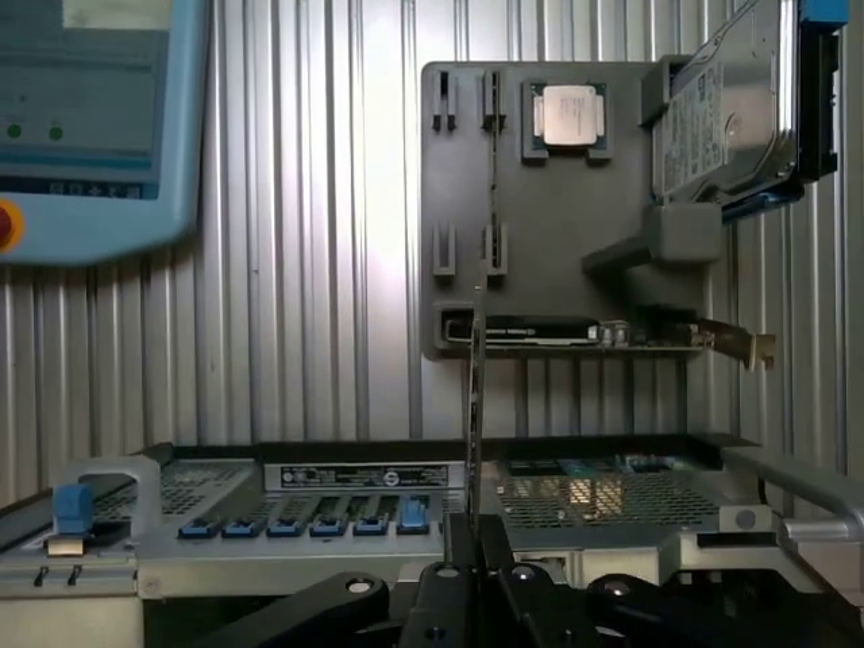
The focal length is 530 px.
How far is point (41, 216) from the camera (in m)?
0.352
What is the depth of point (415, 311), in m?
0.394
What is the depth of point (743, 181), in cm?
27.3
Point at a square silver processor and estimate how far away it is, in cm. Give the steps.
Location: (569, 111)
Endpoints: (535, 116), (604, 116)
Size in pixels = 604 - 535 = 69 px
True size ≈ 4.9 cm
Depth = focal length × true size / size in pixels = 530 × 4.9 / 69 = 37.6 cm
